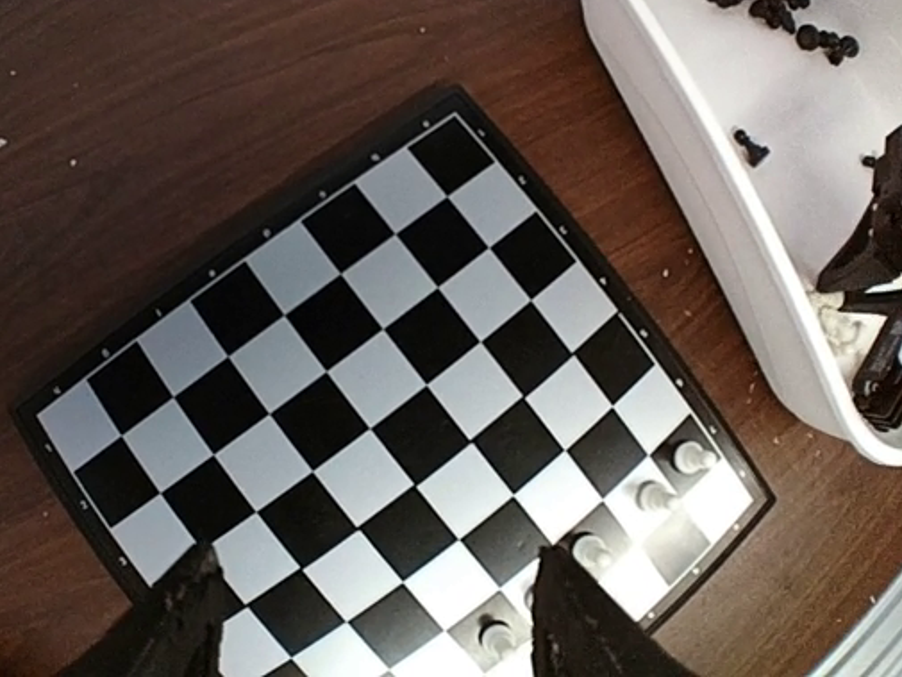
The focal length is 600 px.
(1) Give me the range from the camera to the white tray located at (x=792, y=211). I need it in inches. No need to be exact. Leave out the unit.
Solution: 12
(2) Is the chequered black-and-white board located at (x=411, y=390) sitting left or right of the fingertips?
Solution: right
(3) Must the end effector translate rightward to align with the white pawn located at (x=692, y=458)?
Solution: Yep
(4) Does the white tray lie left or right of the jaws?
Solution: right
(5) How far does the TCP still need to travel forward to reach the level of the chequered black-and-white board? I need it in inches. No need to be exact. Leave out the unit.
Solution: 6
